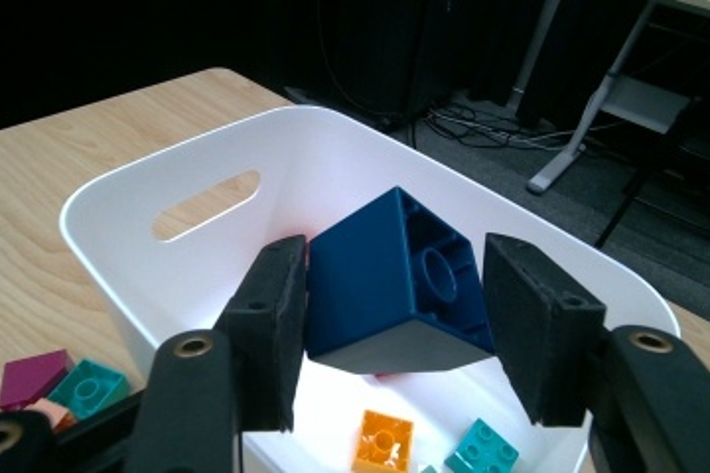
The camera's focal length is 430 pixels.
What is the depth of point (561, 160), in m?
1.851
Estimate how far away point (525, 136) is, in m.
2.031
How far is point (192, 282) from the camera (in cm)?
29.6
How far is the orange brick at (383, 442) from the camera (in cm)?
26.0
